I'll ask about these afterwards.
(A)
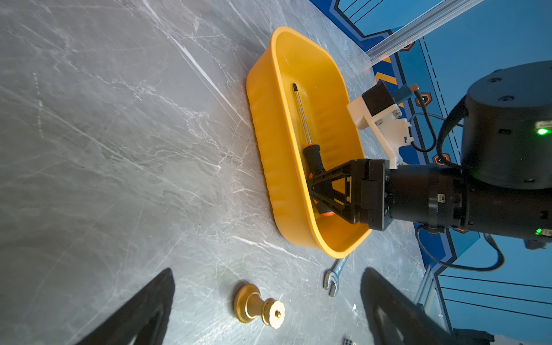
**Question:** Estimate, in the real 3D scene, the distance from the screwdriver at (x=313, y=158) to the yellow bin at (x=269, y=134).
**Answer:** They're about 103mm apart.

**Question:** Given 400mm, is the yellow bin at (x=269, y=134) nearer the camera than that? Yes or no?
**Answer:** yes

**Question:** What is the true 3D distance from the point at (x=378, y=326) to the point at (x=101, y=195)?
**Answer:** Roughly 177mm in a straight line.

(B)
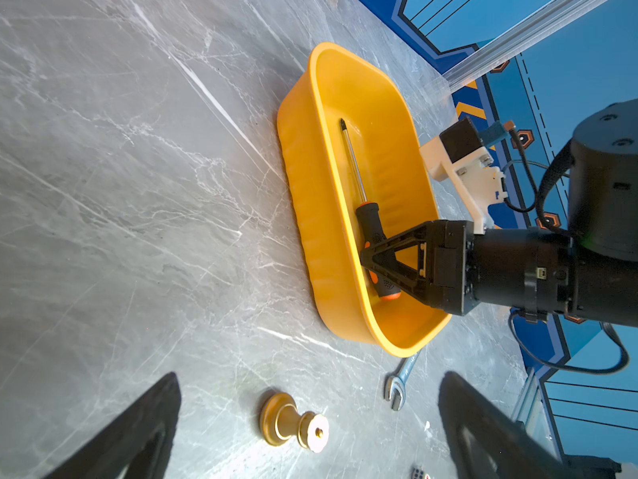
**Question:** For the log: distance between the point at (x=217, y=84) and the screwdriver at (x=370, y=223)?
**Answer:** They're about 188mm apart.

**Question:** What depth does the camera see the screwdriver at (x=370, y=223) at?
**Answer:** Estimated at 293mm.

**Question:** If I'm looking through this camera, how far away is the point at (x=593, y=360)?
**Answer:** 608mm or so.

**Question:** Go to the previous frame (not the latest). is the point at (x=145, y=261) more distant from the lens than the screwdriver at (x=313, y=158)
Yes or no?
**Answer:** no

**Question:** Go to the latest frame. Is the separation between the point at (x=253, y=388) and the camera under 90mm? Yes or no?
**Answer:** no

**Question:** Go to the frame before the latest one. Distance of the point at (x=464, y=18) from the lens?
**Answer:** Close to 576mm.

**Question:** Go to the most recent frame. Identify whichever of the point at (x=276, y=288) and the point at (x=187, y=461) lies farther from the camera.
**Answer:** the point at (x=276, y=288)

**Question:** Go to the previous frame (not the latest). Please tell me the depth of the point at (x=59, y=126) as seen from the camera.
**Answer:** Looks like 126mm.

